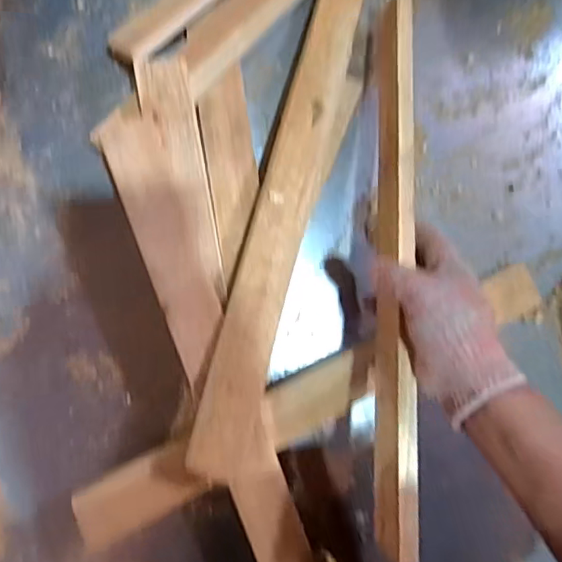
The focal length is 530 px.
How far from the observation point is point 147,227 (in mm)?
456

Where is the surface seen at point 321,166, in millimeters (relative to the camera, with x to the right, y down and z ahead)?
(38, -113, 516)

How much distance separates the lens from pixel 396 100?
19.17 inches

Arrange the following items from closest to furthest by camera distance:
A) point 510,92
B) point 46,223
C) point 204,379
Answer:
point 204,379, point 46,223, point 510,92

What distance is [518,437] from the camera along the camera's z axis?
37.2cm

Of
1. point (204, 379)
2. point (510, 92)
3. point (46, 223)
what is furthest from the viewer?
point (510, 92)

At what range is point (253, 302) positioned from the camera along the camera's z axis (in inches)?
18.53

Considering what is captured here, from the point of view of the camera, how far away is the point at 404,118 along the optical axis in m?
0.482

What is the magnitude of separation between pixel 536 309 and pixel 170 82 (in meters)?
0.448

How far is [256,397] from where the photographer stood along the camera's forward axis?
46.2 cm

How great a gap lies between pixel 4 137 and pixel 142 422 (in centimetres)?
31.5

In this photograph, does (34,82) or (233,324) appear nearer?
(233,324)

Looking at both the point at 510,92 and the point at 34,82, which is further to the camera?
the point at 510,92

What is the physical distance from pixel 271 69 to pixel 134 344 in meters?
0.316

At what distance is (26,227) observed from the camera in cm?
50.9

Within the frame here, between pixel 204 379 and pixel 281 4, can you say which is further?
pixel 281 4

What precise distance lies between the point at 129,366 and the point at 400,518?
0.917 feet

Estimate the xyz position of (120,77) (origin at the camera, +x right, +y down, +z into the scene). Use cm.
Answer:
(-16.6, -21.1, 52.7)

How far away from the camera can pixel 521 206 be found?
589 mm

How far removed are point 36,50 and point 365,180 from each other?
0.368 meters

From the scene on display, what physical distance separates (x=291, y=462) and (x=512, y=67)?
496 millimetres

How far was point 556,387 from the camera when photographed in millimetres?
585

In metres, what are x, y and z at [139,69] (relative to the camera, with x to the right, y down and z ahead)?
(-0.129, -0.194, 0.467)
